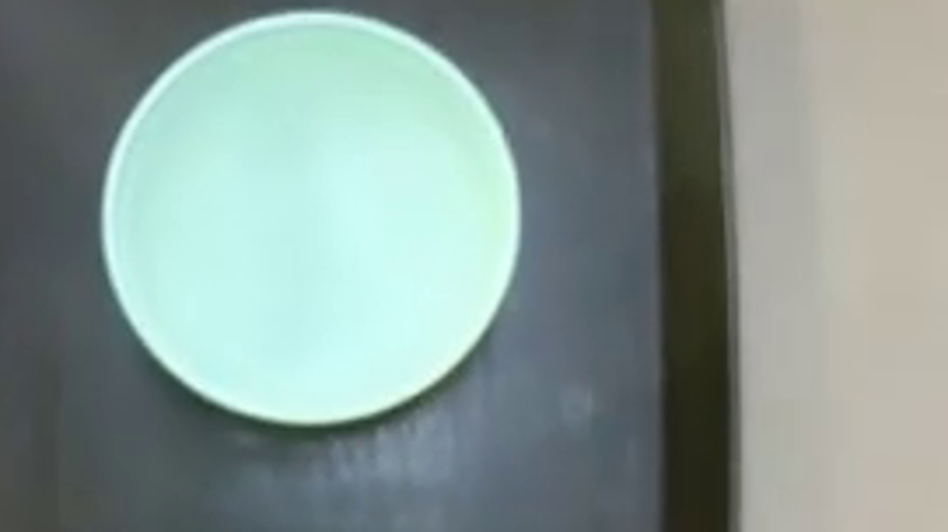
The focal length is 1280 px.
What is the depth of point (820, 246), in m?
0.39
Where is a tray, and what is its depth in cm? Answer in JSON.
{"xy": [529, 526], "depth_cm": 37.2}
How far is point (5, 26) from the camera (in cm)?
42.3
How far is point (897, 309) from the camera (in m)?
0.39
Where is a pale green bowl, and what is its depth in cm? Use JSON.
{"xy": [313, 183], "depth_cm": 38.0}
